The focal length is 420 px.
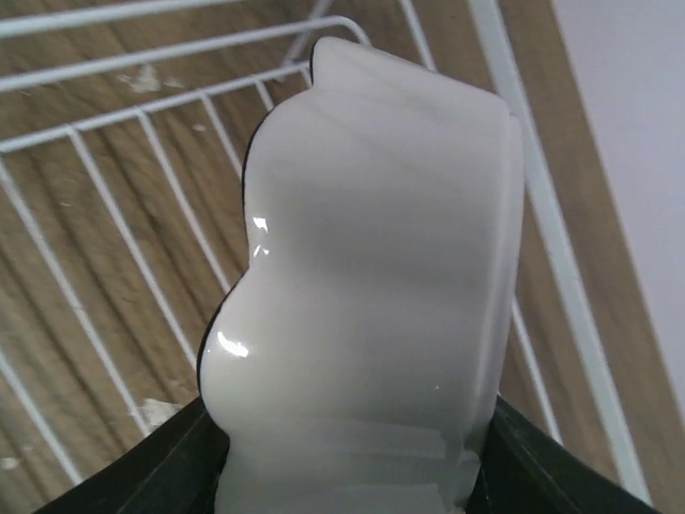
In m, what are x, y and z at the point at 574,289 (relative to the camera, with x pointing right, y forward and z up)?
(0.215, 0.382, -0.030)

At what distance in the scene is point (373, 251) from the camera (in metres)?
0.072

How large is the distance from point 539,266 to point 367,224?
1.085ft

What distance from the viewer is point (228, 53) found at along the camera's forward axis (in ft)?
0.745

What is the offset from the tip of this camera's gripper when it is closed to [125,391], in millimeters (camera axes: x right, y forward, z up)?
(-103, 101, -29)

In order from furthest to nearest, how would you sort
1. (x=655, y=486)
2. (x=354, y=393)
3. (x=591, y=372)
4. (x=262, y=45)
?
(x=655, y=486) > (x=591, y=372) > (x=262, y=45) > (x=354, y=393)

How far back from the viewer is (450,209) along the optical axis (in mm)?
75

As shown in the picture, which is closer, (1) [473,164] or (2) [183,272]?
(1) [473,164]

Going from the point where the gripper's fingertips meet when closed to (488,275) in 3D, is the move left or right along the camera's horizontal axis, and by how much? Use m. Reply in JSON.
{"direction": "right", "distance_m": 0.025}

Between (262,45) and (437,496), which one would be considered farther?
(262,45)

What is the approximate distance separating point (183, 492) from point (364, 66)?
0.281ft

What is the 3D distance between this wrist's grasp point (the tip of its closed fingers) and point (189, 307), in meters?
0.141

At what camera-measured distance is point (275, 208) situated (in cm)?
7.1

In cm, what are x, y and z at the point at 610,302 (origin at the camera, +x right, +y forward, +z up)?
(26.9, 41.2, -4.5)

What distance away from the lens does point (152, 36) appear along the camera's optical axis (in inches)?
8.18

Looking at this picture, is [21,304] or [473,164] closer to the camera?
[473,164]

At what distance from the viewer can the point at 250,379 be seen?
0.069m

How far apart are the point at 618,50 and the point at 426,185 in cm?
40.6

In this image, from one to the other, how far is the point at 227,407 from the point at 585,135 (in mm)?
444

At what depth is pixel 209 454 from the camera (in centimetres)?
7.7

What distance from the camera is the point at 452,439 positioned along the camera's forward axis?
0.074 metres

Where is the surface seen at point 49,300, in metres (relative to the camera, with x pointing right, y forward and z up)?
(-0.128, 0.183, -0.019)

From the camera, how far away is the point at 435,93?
84mm

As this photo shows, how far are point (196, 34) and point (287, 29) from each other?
5.5 centimetres

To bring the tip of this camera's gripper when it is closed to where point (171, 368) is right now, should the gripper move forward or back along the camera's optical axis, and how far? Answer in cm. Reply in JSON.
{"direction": "forward", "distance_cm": 11.2}

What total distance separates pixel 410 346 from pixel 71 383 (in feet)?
0.590

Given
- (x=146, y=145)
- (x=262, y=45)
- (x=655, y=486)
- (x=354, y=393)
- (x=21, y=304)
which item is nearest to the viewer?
(x=354, y=393)
